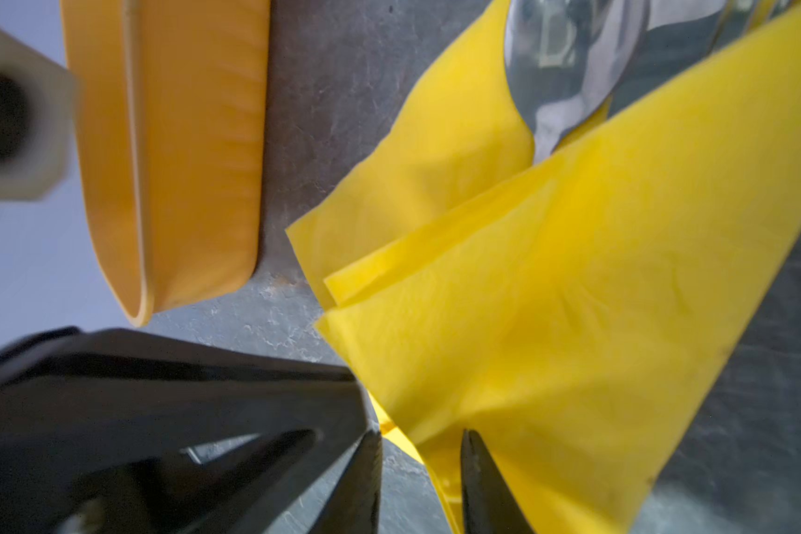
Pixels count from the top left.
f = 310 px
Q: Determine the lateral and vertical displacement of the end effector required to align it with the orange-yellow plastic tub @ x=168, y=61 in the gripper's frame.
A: Left by 109 millimeters, then up by 102 millimeters.
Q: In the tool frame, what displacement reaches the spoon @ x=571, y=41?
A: Right by 42 millimeters, then up by 100 millimeters, then forward by 38 millimeters.
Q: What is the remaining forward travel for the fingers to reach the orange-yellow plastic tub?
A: 102 millimeters.
